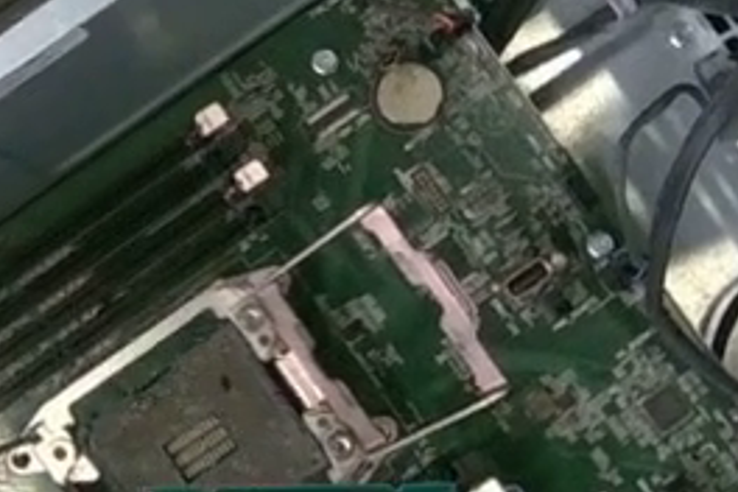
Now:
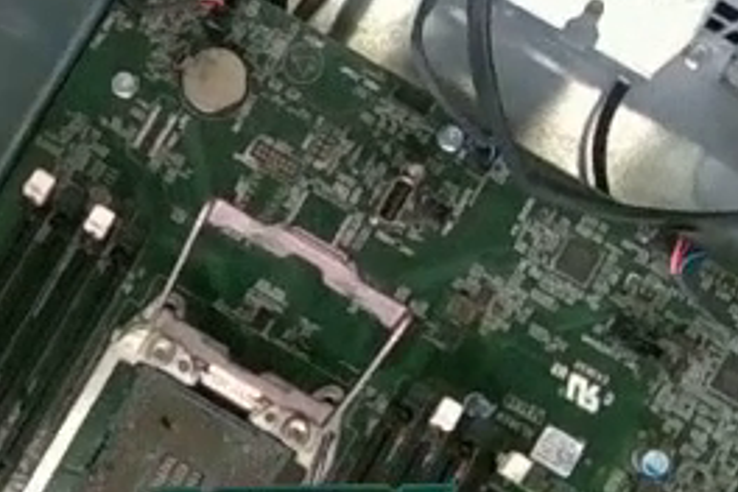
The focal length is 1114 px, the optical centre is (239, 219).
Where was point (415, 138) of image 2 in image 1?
[566, 229]
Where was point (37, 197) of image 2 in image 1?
[205, 127]
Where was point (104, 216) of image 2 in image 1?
[258, 172]
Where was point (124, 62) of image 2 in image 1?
[333, 42]
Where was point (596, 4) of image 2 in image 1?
out of view
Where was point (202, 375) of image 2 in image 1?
[278, 357]
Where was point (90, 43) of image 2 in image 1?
[310, 11]
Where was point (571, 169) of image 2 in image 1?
[695, 321]
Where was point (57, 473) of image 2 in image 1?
[105, 384]
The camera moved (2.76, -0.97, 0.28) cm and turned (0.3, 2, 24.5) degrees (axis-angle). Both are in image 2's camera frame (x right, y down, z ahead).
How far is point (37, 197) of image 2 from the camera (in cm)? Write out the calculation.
In image 1: (205, 127)
Lens distortion: small
With the camera's turn undone = (205, 127) rotated by (-0.3, -2, -24.5) degrees = (133, 163)
Disparity in x = 133 − 37 = 96 px
Pixels from centre = 133 − 239 = -106 px
Depth = (focal length × move right − pixels from centre × move ahead) ÷ disparity = (1114 × 2.76 − (-106) × 0.28) ÷ 96 = (3074.64 − (-29.68)) ÷ 96 = 3104.32 ÷ 96 = 32.3 cm
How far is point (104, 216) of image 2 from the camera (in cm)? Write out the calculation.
In image 1: (258, 172)
Lens distortion: small
With the camera's turn undone = (258, 172) rotated by (-0.3, -2, -24.5) degrees = (200, 182)
Disparity in x = 200 − 104 = 96 px
Pixels from centre = 200 − 239 = -39 px
Depth = (focal length × move right − pixels from centre × move ahead) ÷ disparity = (1114 × 2.76 − (-39) × 0.28) ÷ 96 = (3074.64 − (-10.92)) ÷ 96 = 3085.56 ÷ 96 = 32.1 cm
